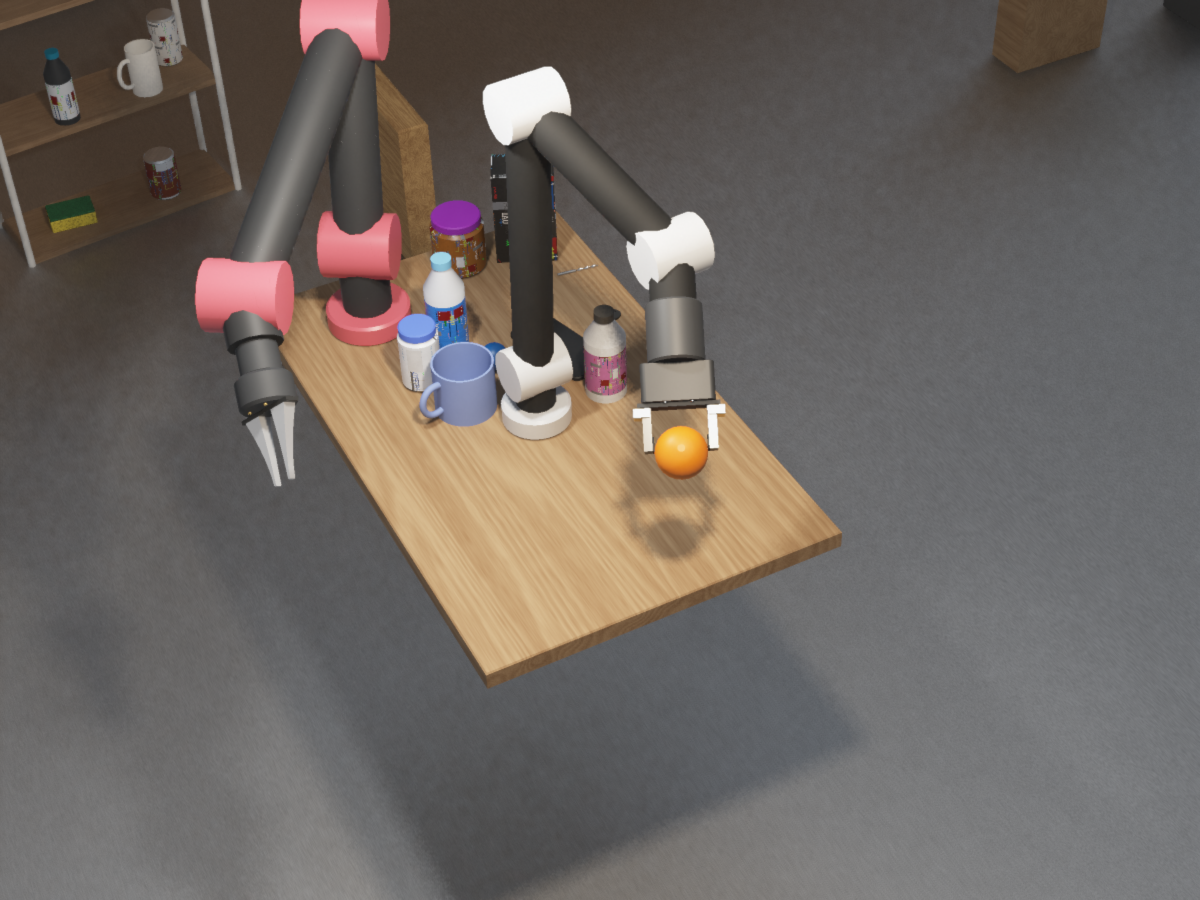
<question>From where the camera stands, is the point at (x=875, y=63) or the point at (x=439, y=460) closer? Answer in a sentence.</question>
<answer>It's the point at (x=439, y=460).</answer>
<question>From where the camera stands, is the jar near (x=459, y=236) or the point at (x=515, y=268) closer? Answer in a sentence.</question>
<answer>It's the point at (x=515, y=268).</answer>
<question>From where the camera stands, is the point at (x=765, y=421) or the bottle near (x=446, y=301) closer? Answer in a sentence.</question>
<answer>It's the bottle near (x=446, y=301).</answer>
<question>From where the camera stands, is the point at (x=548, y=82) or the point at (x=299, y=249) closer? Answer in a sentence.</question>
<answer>It's the point at (x=548, y=82).</answer>
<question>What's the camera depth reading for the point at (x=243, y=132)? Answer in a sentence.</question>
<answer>It's about 4.86 metres away.</answer>
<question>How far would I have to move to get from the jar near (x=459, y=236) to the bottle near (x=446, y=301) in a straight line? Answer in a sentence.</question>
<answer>It comes to 0.21 metres.</answer>
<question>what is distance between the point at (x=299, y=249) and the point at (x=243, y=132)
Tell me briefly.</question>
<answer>Best guess: 0.55 metres.</answer>
